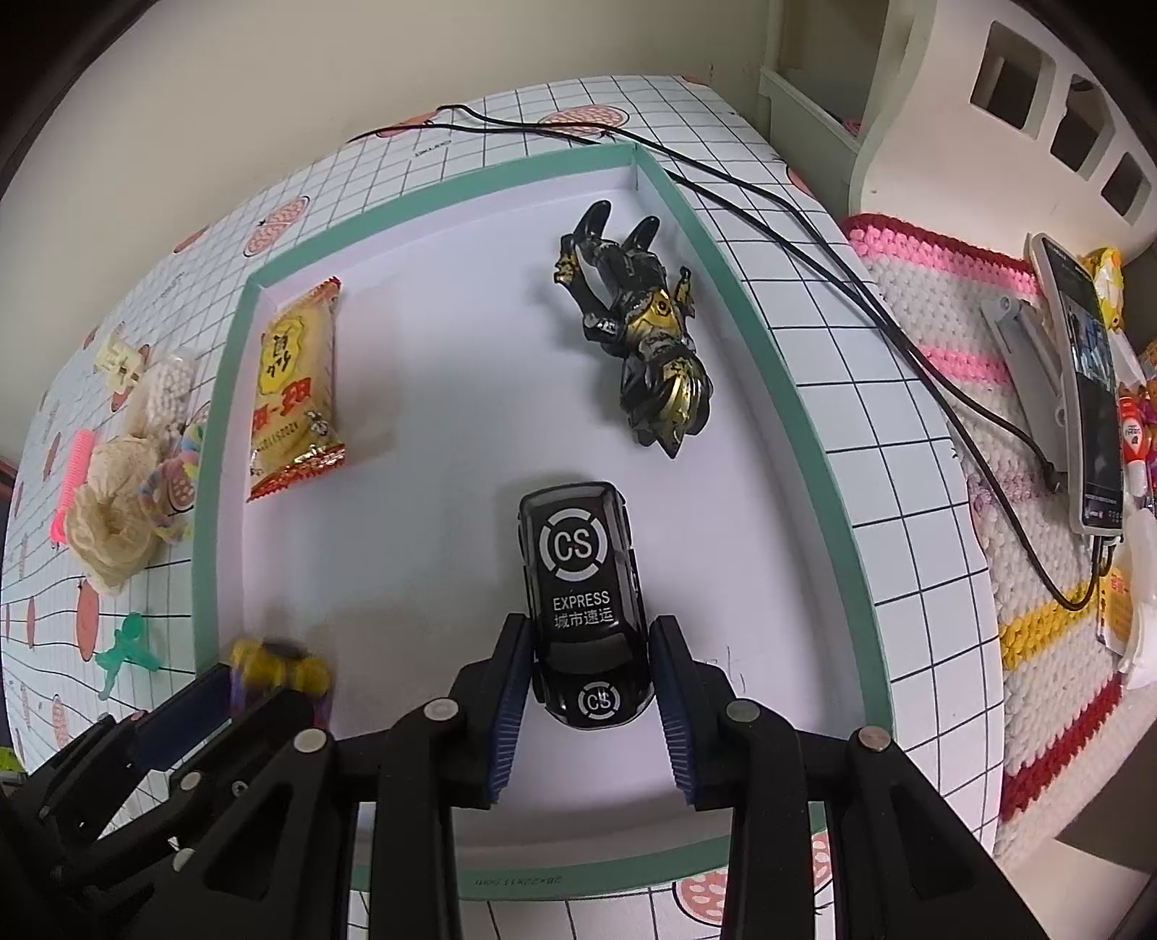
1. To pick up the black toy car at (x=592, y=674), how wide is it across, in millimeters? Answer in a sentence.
To fit around the black toy car at (x=592, y=674), the fingers should spread 29 mm.
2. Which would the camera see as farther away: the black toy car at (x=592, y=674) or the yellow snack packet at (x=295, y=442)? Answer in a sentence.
Comparing how far the black toy car at (x=592, y=674) and the yellow snack packet at (x=295, y=442) are from the camera, the farther is the yellow snack packet.
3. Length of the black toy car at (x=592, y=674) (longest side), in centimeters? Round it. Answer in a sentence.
The length of the black toy car at (x=592, y=674) is about 7 cm.
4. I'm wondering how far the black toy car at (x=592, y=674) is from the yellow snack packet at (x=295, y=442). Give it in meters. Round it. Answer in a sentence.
In the real scene, the yellow snack packet at (x=295, y=442) and the black toy car at (x=592, y=674) are separated by 0.14 m, point to point.
